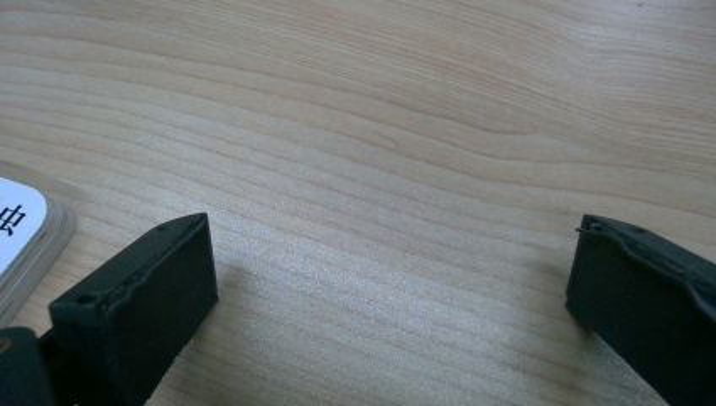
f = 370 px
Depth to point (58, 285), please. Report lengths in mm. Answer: 97
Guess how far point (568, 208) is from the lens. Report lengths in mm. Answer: 106
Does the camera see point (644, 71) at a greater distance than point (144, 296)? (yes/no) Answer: yes
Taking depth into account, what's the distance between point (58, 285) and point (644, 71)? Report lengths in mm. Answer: 197
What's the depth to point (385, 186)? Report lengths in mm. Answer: 110
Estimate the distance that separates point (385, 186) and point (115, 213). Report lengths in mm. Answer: 80
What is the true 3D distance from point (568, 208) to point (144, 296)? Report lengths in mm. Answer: 108
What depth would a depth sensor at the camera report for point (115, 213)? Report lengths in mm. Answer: 107
